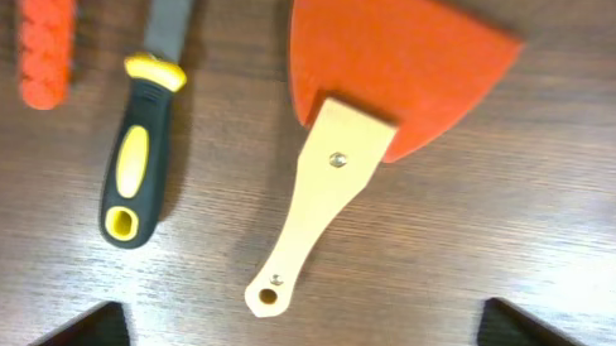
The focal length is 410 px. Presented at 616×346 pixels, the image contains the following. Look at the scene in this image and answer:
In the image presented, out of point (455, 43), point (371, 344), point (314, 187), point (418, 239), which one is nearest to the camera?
point (455, 43)

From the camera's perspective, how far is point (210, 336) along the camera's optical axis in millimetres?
258

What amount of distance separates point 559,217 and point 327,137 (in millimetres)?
122

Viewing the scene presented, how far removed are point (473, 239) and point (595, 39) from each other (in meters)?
0.10

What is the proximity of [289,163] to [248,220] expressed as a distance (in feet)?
0.14

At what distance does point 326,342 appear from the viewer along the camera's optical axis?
0.25 metres

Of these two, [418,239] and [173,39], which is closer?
[173,39]

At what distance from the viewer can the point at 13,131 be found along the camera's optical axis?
0.22 meters

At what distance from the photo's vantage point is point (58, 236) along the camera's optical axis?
0.790 ft

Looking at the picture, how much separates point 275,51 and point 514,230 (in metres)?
0.15

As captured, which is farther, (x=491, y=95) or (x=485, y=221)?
(x=485, y=221)

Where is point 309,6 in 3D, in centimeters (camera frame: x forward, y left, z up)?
(17.1, -0.1, 6.9)

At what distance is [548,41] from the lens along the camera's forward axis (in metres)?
0.17

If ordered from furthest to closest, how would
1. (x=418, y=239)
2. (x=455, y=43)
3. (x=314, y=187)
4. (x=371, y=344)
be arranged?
(x=371, y=344) > (x=418, y=239) > (x=314, y=187) > (x=455, y=43)

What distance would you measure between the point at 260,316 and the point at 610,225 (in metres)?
0.18

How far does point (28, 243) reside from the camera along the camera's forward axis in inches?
9.66

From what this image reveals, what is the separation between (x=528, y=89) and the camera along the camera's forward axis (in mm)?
178

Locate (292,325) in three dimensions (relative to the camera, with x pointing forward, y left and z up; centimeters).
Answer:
(24.6, 1.0, -9.2)

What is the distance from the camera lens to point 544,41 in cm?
17.0

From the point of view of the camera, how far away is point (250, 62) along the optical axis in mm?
187

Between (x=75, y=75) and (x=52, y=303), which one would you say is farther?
(x=52, y=303)

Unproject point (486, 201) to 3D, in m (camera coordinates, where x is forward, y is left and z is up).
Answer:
(0.200, -0.088, -0.014)

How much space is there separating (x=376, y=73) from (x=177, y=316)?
18.9cm
